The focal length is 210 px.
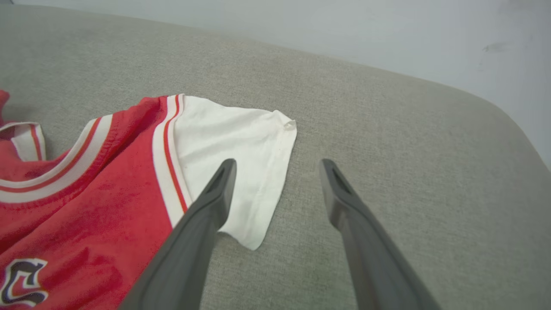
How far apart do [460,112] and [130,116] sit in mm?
407

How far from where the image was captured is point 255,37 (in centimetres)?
53.1

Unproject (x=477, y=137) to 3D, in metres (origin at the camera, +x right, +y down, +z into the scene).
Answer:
(0.259, -0.019, 0.261)

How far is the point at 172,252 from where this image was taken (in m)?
0.063

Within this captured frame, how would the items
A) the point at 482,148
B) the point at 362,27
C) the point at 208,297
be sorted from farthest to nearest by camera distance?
the point at 362,27 > the point at 482,148 > the point at 208,297

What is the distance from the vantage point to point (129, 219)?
0.479 ft

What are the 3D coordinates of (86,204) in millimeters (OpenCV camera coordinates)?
(-130, 36, 140)

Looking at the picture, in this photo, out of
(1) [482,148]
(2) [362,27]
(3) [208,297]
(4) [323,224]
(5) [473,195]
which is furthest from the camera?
(2) [362,27]

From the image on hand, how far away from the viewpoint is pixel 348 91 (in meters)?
0.278

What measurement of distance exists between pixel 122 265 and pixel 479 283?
257mm

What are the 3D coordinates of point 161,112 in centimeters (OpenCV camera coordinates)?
(-11.1, -3.9, 20.4)

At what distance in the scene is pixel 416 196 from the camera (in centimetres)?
19.2

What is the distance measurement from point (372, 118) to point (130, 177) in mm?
249

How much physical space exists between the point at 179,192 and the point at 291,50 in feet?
0.986

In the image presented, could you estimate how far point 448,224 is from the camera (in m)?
0.179

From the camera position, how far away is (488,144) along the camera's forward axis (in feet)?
0.840

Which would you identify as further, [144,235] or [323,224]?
[323,224]

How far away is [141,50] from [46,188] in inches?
8.84

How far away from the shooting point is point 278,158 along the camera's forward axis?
0.635 feet

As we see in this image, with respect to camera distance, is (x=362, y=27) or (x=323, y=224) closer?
(x=323, y=224)

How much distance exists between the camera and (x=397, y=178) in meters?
0.202

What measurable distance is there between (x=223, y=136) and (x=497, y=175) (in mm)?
302

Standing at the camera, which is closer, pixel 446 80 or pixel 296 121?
pixel 296 121
